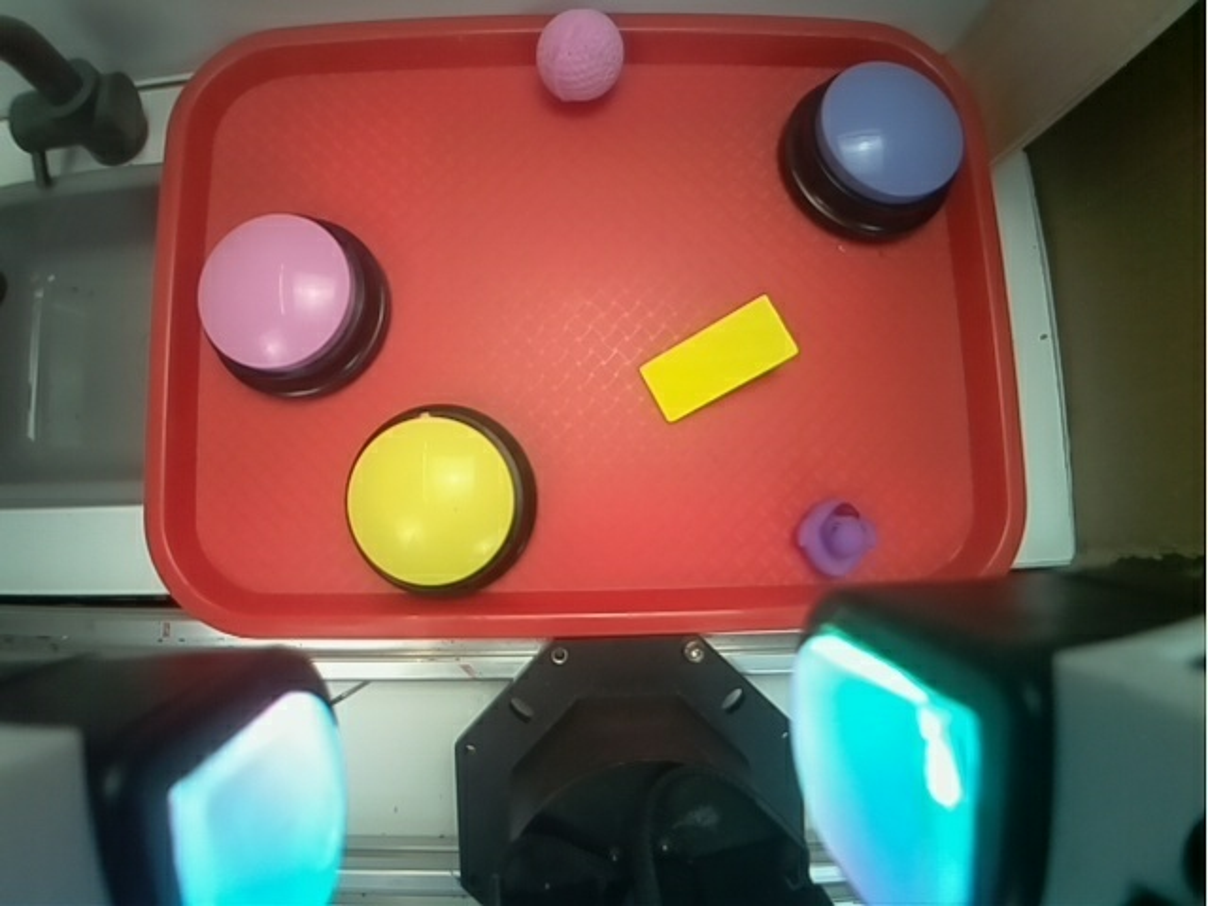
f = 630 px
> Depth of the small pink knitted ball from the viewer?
About 28.0 centimetres.
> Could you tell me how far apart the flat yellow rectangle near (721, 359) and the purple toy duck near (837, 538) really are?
About 9.8 centimetres.
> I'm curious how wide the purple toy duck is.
About 3.2 centimetres.
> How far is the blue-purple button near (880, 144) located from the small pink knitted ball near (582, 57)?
About 14.2 centimetres.
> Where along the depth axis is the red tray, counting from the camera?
About 30.3 centimetres.
